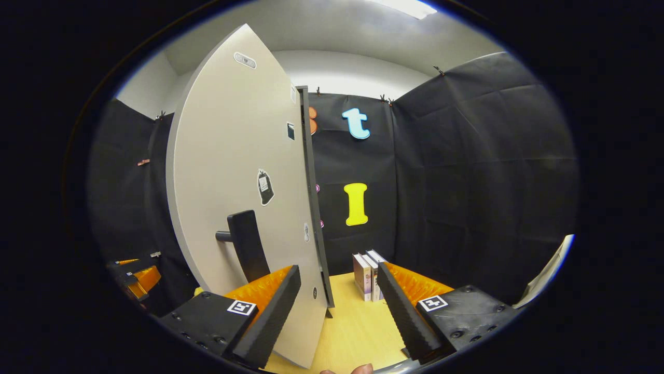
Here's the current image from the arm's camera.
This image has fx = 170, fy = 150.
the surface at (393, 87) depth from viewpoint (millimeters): 1081
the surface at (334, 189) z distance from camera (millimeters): 914
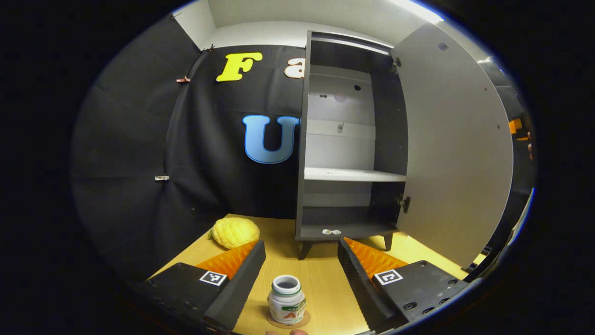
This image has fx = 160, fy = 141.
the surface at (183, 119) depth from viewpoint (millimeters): 731
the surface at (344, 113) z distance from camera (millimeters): 684
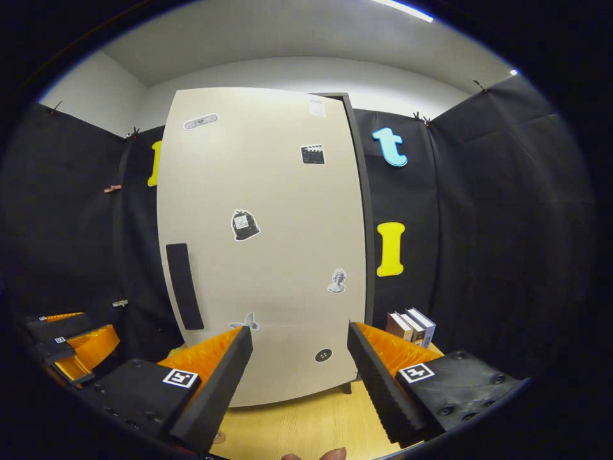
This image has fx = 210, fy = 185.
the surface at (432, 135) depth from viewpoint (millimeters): 887
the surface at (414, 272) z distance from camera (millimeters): 928
